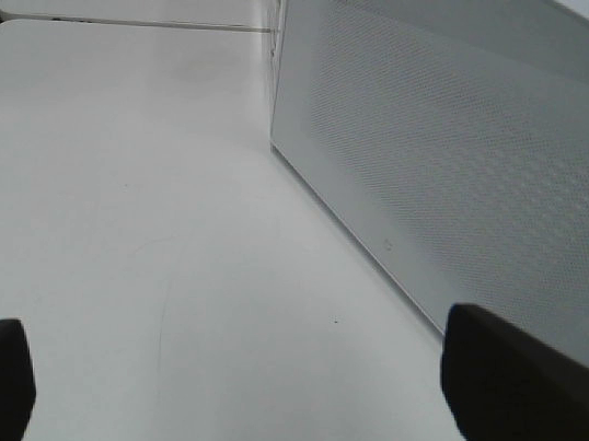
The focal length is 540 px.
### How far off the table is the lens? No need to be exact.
36 cm

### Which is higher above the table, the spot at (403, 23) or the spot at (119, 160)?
the spot at (403, 23)

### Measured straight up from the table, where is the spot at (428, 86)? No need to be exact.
17 cm

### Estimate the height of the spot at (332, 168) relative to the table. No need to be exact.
5 cm

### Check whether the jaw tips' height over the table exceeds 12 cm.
yes

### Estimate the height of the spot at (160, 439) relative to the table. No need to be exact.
0 cm

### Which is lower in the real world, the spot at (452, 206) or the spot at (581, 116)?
the spot at (452, 206)

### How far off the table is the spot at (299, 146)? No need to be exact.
4 cm

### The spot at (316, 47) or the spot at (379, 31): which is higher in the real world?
the spot at (379, 31)

